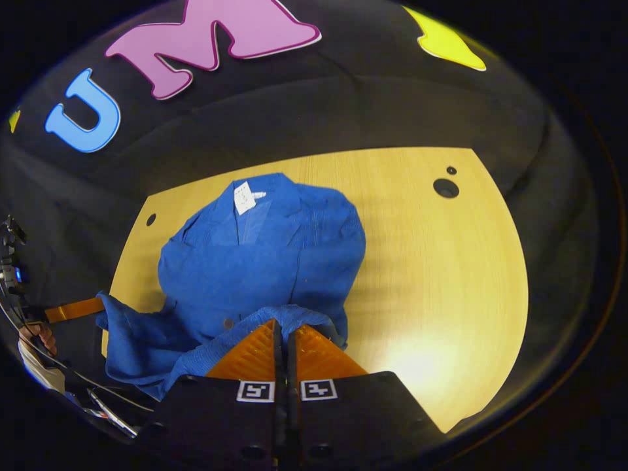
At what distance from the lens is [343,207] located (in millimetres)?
386

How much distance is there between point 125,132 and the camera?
1.010ft

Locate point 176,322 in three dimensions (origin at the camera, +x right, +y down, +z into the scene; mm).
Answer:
(-264, 199, 314)

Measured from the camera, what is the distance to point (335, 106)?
0.339m

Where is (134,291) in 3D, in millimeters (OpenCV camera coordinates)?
(-522, 190, 427)

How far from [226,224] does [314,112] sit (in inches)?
13.39

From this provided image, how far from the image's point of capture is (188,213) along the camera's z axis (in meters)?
0.522

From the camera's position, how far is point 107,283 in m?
0.620

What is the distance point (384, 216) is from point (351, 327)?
22.1cm

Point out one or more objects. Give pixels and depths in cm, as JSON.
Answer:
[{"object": "table", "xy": [433, 275], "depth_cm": 29.0}, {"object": "jacket", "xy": [262, 262], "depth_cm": 35.5}]

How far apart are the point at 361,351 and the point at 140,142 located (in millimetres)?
724

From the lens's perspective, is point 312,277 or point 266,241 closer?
point 312,277

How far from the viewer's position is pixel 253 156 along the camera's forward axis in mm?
495

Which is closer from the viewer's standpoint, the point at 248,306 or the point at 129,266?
the point at 248,306

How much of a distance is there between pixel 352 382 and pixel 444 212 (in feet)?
1.235

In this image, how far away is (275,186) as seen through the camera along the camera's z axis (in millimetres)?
464

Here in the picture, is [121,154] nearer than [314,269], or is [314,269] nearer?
[314,269]

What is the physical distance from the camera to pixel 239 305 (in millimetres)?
306
